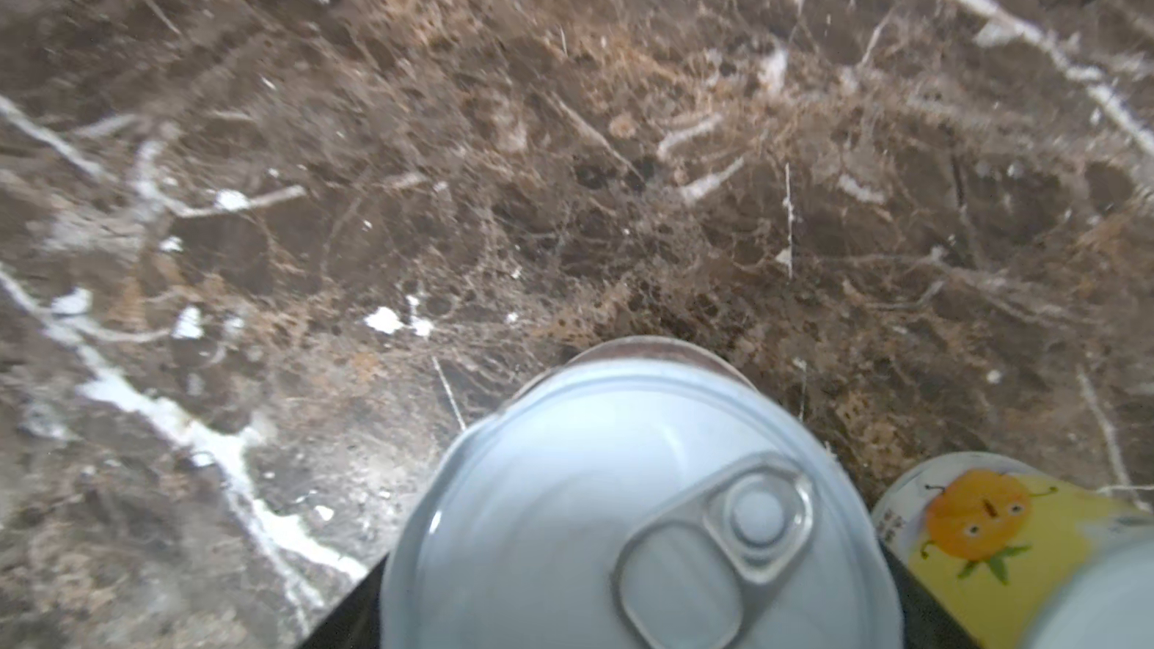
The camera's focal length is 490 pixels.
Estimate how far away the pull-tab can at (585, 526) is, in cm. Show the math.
Physical size ≈ 6.7 cm
Opposite edges: (405, 526), (872, 526)
Apparent size = 872 − 405 = 467 px
Distance = focal length × physical size ÷ apparent size = 490 × 6.7 ÷ 467 = 7.0 cm
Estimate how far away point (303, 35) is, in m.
0.166
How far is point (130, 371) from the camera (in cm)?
15.6
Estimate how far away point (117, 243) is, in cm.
16.0
